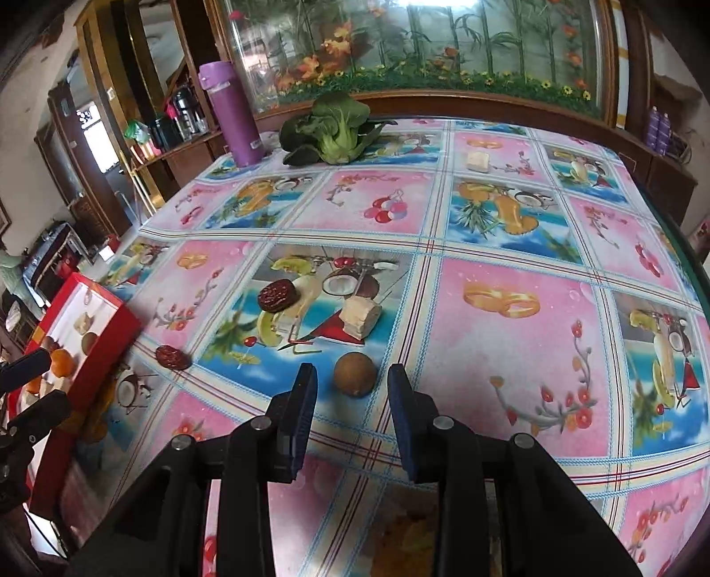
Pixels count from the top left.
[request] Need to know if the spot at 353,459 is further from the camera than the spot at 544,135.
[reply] no
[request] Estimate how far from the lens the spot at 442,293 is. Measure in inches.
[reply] 6.8 inches
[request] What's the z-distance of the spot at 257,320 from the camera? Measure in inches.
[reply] 7.4 inches
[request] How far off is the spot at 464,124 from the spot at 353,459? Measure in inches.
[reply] 19.3 inches
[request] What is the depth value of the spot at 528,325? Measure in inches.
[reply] 5.7 inches
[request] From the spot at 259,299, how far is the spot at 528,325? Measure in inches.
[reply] 7.0 inches
